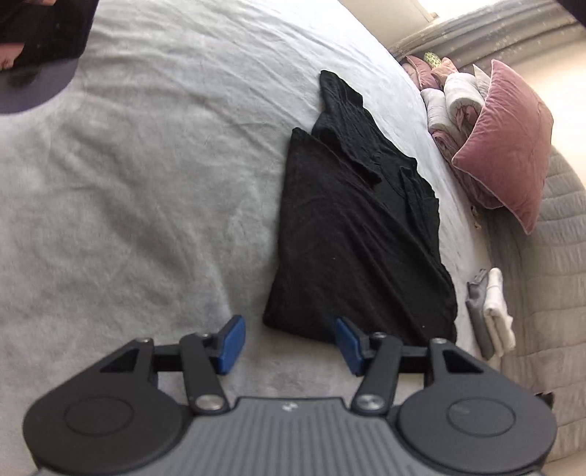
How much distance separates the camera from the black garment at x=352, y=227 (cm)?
25.2 cm

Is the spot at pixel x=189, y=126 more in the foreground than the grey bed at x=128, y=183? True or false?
false

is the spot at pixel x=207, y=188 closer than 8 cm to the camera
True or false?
false

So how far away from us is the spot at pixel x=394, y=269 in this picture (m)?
0.296 m

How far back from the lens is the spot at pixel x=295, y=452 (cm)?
4.5 cm

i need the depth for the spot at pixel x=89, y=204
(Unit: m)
0.113 m

